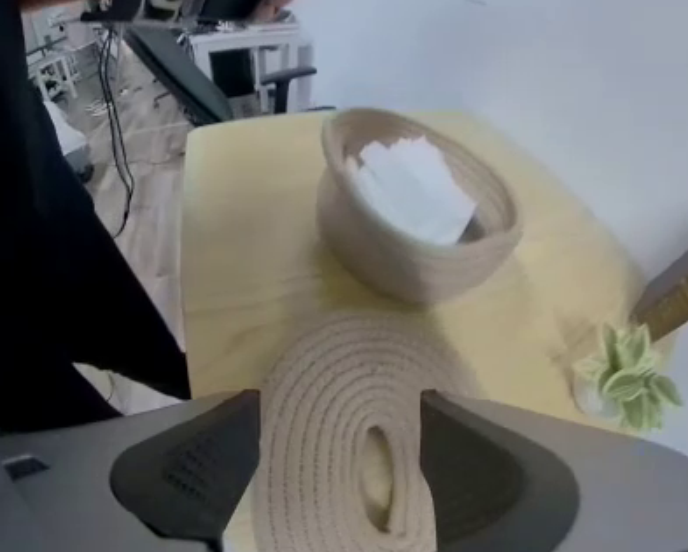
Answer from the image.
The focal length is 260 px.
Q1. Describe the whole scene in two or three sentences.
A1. A gripper reaches over a table with a yellow covering, with an oval, coiled beige piece between its jaws. A beige basket with something white inside stands on the table, and a small green plant is off to the right. Someone in dark clothing is at the left, with a chair, a white desk and cables in the background.

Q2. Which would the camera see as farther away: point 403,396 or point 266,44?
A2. point 266,44

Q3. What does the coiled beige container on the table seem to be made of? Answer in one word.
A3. Rope

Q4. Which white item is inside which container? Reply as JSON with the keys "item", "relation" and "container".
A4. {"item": "crumpled white tissue or cloth", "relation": "in", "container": "beige basket"}

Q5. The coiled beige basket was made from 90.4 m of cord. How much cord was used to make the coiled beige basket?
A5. 90.4 m of cord

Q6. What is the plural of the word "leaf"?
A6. The plural of "leaf" is "leaves".

